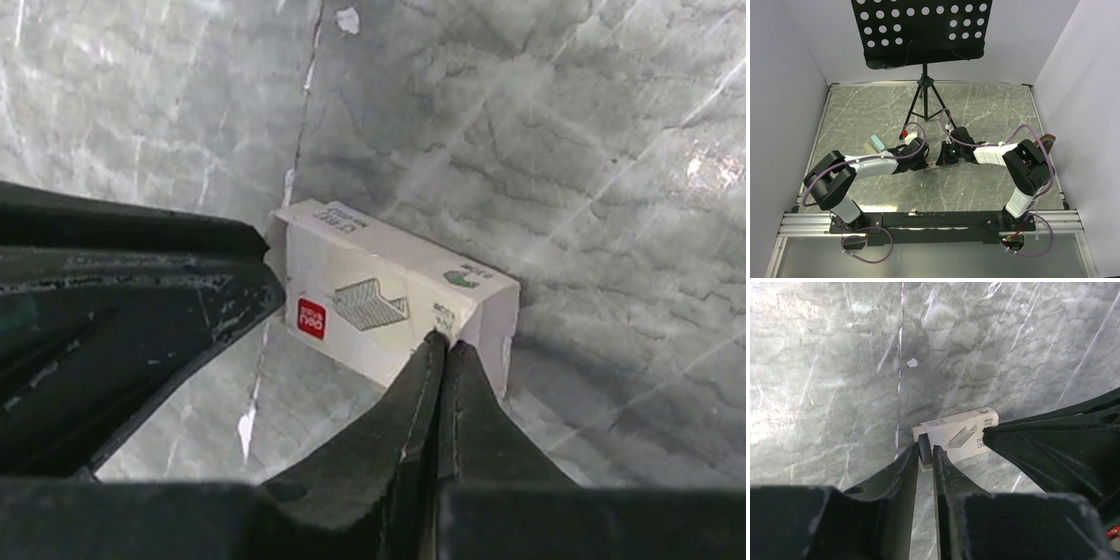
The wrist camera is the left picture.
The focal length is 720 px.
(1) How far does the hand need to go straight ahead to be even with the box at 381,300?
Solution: 0.011 m
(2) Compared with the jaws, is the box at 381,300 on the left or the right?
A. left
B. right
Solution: A.
